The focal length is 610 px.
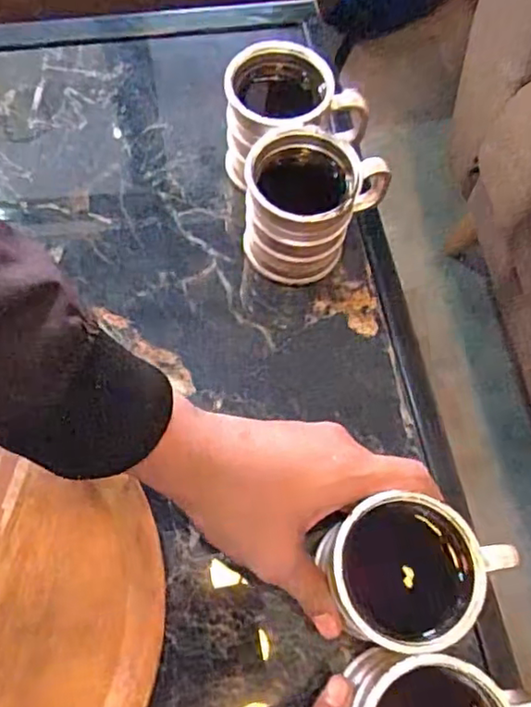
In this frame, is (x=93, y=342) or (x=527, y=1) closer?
(x=93, y=342)

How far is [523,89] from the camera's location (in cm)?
70.8

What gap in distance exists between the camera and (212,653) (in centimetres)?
35.9

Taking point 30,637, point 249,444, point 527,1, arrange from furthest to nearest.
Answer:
point 527,1 → point 30,637 → point 249,444

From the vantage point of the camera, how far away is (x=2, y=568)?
363 mm

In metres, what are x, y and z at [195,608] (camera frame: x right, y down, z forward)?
(-0.042, 0.154, 0.366)

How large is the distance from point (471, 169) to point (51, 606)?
0.741 m

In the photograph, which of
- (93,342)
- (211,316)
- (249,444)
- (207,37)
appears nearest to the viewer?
(93,342)

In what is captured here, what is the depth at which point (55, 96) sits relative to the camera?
0.510 m

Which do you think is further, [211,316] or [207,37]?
[207,37]

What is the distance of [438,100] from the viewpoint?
46.16 inches

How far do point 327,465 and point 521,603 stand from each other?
0.728 metres

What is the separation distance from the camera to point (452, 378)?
987 millimetres

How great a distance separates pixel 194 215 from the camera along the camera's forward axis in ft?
1.553

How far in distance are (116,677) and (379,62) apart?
4.069 ft

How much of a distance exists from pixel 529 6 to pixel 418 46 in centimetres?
60.7

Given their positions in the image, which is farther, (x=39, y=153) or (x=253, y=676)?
(x=39, y=153)

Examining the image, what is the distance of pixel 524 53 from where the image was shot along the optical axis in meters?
0.702

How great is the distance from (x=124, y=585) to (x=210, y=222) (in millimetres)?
268

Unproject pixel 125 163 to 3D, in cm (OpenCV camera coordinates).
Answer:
(-11.3, -15.4, 48.8)

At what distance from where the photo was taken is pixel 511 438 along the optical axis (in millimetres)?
918

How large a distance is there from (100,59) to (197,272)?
0.233 metres

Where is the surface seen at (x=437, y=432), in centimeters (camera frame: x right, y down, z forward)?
(23.6, 10.9, 83.5)
